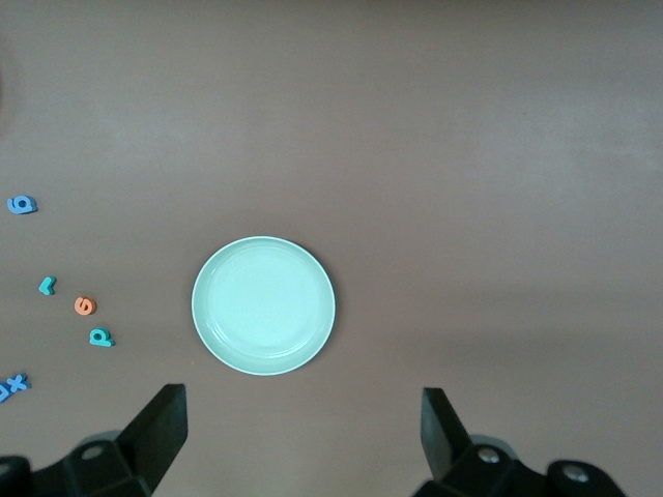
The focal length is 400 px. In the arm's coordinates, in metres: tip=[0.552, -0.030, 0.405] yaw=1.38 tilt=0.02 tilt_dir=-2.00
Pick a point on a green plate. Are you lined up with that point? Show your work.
Green plate: pixel (263, 304)
Going straight down, the gripper lands at: (330, 260)
Error right in the picture: about -0.096 m
Error up in the picture: about -0.062 m
Picture right, in the arm's axes = (cos(yaw), sin(yaw)) = (cos(1.38), sin(1.38)) = (0.190, 0.982)
Picture up, in the arm's axes = (-sin(yaw), cos(yaw)) = (-0.982, 0.190)
Move = error right * picture right + error up * picture up = -0.096 * (0.190, 0.982) + (-0.062) * (-0.982, 0.190) = (0.043, -0.106) m
New position = tip + move = (0.552, -0.030) + (0.043, -0.106) = (0.595, -0.136) m
Distance to move = sqrt(0.043^2 + (-0.106)^2) = 0.114 m
Lined up (within 0.02 m)? 0.114 >= 0.02, so no
